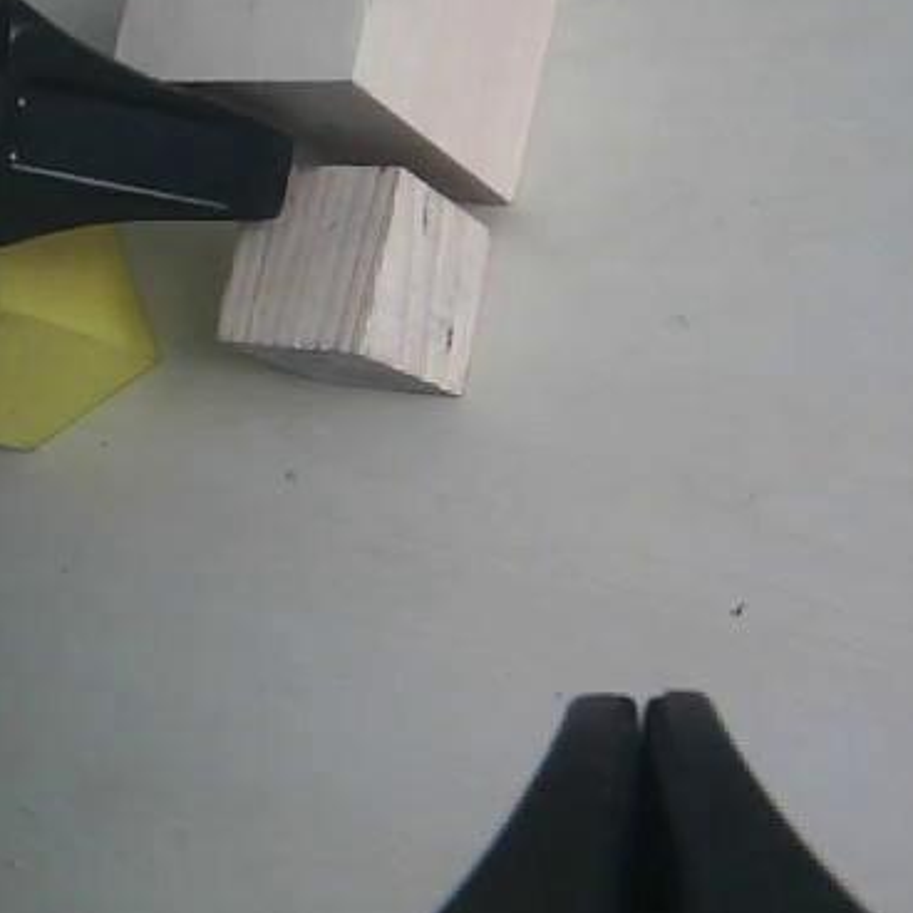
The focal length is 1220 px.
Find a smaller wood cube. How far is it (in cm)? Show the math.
Location: (358, 289)
Edge pixels: (237, 256), (482, 293)
Size in pixels = √((482 - 237)² + (293 - 256)²) = 248 px
Real size ≈ 6.6 cm
Depth = focal length × real size / size in pixels = 1220 × 6.6 / 248 = 32.5 cm
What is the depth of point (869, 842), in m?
0.282
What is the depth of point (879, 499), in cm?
29.5
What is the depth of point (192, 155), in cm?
28.4
